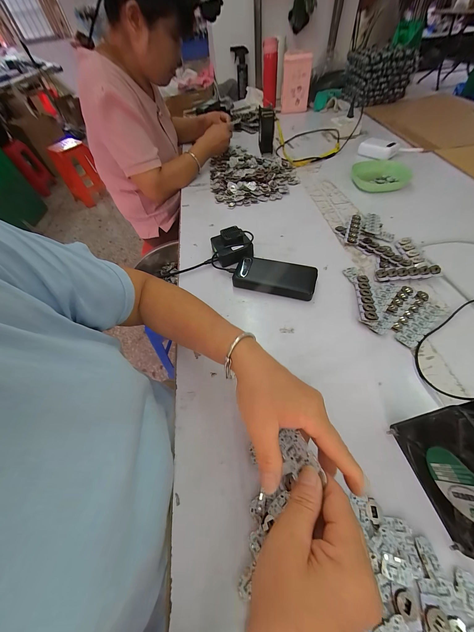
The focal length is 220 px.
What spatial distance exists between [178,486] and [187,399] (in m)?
0.103

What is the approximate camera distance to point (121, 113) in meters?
0.535

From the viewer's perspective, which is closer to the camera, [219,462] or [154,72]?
[219,462]

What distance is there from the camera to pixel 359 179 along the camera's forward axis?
636 millimetres

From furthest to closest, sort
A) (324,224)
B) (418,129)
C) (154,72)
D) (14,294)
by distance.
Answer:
1. (418,129)
2. (154,72)
3. (324,224)
4. (14,294)

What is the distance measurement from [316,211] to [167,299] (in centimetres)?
48.2

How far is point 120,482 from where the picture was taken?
0.198m

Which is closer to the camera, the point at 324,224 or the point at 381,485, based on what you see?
the point at 381,485

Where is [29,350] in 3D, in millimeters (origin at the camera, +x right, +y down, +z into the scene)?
(-169, 28, 179)

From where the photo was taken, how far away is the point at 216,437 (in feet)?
0.981

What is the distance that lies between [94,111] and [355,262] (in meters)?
0.742

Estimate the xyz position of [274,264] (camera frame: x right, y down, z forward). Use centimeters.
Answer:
(7.5, -10.5, 44.6)

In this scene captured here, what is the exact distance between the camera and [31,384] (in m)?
0.172

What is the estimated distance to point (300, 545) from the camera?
14.6 cm

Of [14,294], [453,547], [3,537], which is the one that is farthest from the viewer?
[453,547]

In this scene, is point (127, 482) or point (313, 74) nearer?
point (127, 482)

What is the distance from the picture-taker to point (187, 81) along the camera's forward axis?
1160mm

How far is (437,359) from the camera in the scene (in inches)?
13.20

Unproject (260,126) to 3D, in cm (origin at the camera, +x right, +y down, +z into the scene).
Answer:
(8.4, -68.0, 79.0)

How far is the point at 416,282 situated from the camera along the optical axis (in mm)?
414

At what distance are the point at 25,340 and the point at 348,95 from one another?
1.705 m

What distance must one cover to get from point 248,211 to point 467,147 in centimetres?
86.8

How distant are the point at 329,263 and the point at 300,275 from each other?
9.3 centimetres
